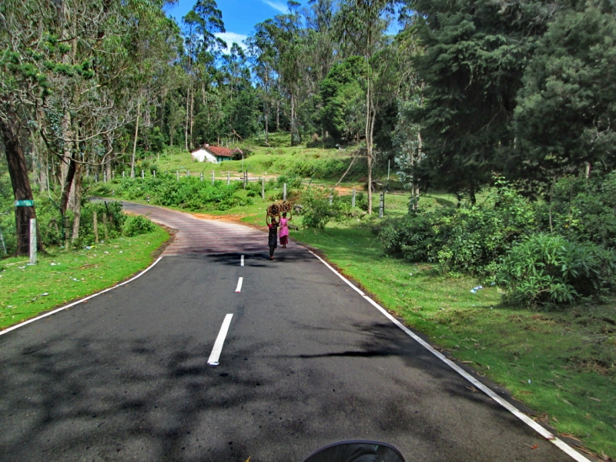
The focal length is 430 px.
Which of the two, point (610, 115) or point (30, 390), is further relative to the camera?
point (610, 115)

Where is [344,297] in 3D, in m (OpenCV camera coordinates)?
(0.86, 1.56, 10.15)

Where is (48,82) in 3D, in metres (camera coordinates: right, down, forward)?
(-8.98, -5.16, 15.02)

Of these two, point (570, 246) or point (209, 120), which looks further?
point (209, 120)

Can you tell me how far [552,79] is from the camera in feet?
53.0

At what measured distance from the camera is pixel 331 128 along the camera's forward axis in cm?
6606

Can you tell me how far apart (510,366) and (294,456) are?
399cm

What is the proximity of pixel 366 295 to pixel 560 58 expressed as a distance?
13.0 m

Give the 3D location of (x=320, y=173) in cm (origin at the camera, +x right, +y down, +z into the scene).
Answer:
(164, -739, 5584)

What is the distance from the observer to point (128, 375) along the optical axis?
205 inches

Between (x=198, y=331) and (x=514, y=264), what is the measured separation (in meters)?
6.75

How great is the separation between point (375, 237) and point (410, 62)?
1265 centimetres

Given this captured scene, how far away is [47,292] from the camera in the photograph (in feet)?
34.1

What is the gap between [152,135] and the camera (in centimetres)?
7069

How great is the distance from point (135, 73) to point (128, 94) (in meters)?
4.14

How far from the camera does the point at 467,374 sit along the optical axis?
569 centimetres

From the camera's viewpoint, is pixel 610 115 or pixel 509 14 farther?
pixel 509 14

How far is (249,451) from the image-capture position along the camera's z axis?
12.0 ft

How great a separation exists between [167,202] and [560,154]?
3735cm

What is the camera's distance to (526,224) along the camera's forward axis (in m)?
12.0

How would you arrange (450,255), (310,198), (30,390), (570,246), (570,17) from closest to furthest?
(30,390), (570,246), (450,255), (570,17), (310,198)

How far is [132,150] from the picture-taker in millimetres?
59250

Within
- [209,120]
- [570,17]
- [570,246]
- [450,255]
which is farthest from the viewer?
[209,120]
